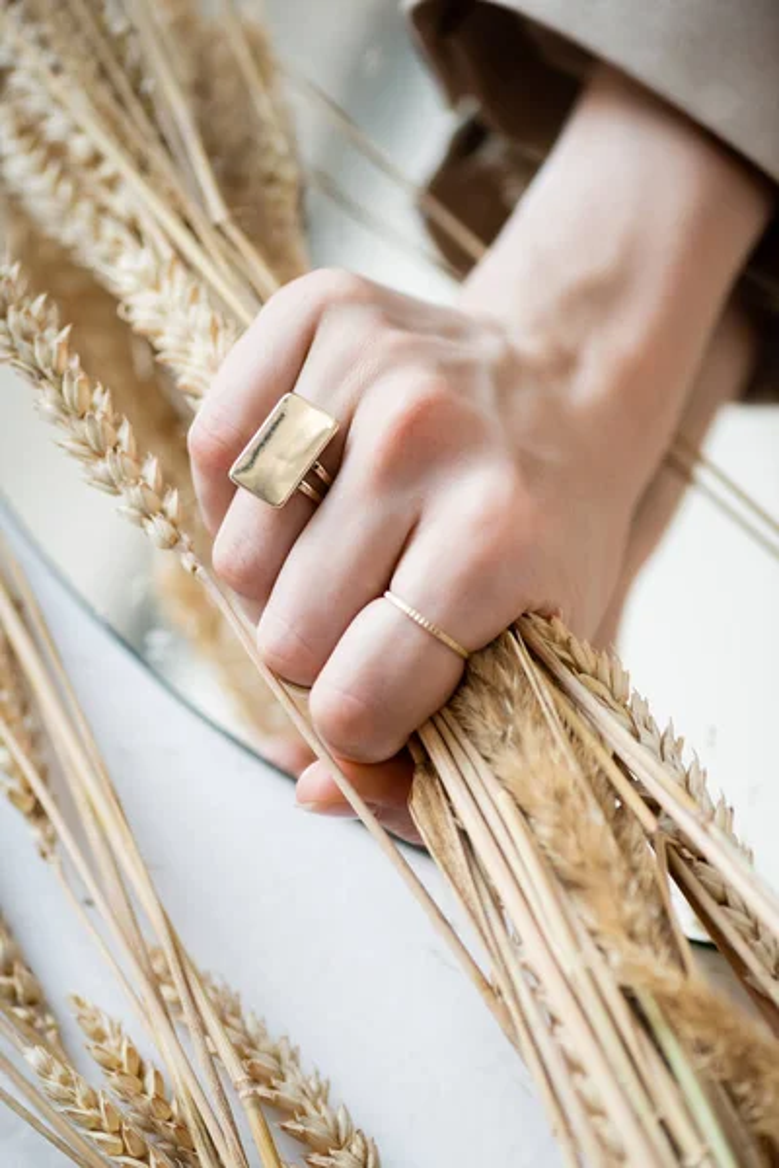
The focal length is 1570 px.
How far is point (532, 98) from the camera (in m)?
0.406
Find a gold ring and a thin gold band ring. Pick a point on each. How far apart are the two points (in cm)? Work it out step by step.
Gold ring: at (287, 452), depth ≈ 27.3 cm
Thin gold band ring: at (427, 625), depth ≈ 27.0 cm
Difference across the image ≈ 3.9 cm
Depth difference = 27.3 − 27.0 = 0.3 cm
Straight-line distance = √(difference across the image² + depth difference²) = √(3.9² + 0.3²) = 3.9 cm
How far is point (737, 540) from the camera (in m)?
0.367
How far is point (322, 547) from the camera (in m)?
0.281
